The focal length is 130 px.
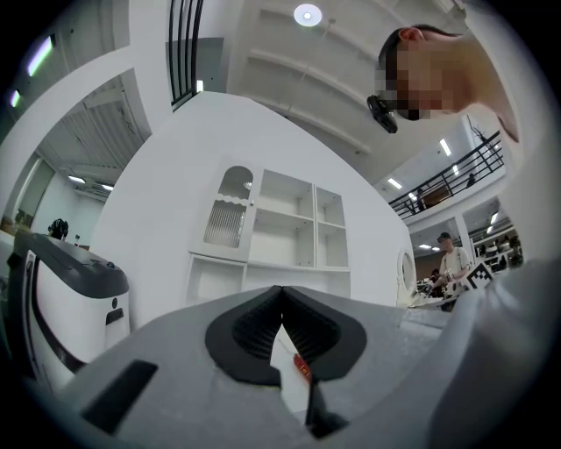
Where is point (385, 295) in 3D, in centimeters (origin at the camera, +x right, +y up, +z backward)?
(121.6, -85.3, -119.7)

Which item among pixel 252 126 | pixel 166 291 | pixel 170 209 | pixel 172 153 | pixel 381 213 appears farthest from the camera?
pixel 381 213

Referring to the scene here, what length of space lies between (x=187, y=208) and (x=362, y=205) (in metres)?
1.92

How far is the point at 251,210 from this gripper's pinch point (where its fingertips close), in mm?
675

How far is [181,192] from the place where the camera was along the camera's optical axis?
0.89 meters

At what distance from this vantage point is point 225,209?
0.71 metres

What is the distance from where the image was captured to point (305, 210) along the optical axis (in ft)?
3.44

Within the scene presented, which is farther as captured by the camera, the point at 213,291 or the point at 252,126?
the point at 252,126

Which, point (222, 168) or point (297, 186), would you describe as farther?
point (297, 186)

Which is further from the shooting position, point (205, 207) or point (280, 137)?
point (280, 137)

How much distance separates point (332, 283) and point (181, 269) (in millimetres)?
1115

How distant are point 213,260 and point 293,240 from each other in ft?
2.06

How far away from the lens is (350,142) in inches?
187.05

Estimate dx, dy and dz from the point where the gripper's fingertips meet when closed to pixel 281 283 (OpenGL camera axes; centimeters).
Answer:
(-0.4, -39.3, -80.1)

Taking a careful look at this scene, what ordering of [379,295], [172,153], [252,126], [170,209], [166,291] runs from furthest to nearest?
1. [252,126]
2. [379,295]
3. [172,153]
4. [170,209]
5. [166,291]

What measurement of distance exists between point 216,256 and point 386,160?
673.0 cm

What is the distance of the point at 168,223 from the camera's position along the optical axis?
782mm

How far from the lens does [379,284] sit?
1.21 meters

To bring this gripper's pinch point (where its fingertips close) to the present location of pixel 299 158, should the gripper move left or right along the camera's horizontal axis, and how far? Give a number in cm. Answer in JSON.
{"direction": "right", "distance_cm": 20.7}

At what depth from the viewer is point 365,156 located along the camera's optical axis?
16.610 feet

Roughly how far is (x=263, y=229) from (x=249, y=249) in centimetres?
34.8

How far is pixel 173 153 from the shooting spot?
3.209 ft

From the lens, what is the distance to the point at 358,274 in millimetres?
1157

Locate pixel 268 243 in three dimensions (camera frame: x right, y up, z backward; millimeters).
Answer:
(-94, -158, -981)

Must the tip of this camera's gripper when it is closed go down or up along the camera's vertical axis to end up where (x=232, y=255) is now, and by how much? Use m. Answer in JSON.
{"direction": "down", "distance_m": 0.114}

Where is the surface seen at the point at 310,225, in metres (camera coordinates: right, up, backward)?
(0.206, -0.024, -0.911)

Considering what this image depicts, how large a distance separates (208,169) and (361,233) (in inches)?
67.04
